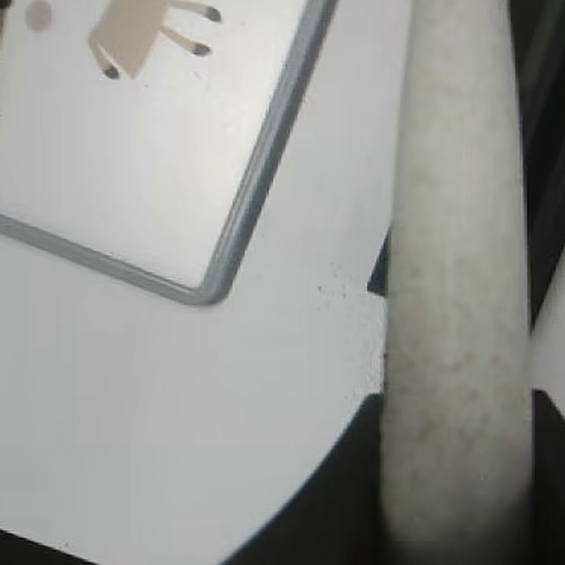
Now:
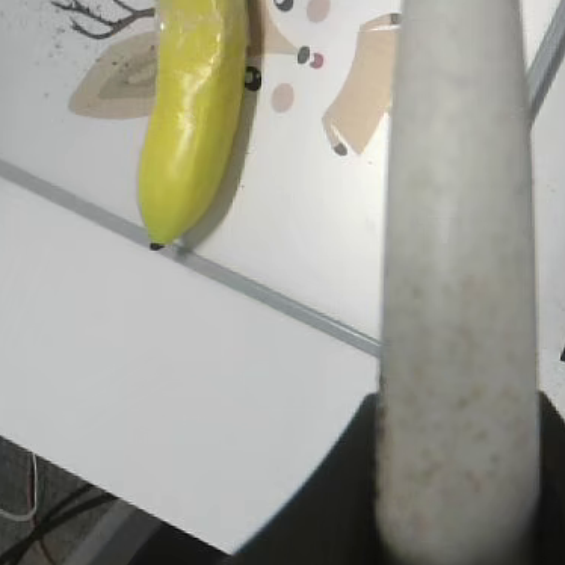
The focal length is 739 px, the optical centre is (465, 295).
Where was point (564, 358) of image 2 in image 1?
[370, 286]
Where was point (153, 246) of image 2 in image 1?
out of view
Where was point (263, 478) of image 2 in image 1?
[38, 445]
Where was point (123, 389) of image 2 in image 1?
out of view
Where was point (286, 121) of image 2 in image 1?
[44, 40]
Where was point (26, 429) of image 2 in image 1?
out of view
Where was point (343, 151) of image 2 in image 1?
[115, 75]
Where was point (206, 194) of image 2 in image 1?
out of view
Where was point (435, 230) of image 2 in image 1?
moved
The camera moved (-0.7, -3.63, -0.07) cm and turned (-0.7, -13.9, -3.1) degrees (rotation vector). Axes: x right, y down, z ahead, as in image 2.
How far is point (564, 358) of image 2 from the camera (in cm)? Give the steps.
Match in image 1: (370, 286)
Lens distortion: small
Corrected for the turn = (370, 286) rotated by (0.7, 13.9, 3.1) degrees = (551, 277)
Parallax in y = 277 − 358 = -81 px
Pixels from centre = 277 − 295 = -18 px
Depth = (focal length × move down − pixels from centre × move ahead) ÷ parallax = (739 × (-3.63) − (-18) × (-0.07)) ÷ (-81) = (-2682.57 − 1.26) ÷ (-81) = -2683.83 ÷ (-81) = 33.1 cm
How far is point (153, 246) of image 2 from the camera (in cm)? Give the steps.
Match in image 1: out of view, so can't triangulate
Depth ≈ 36.2 cm
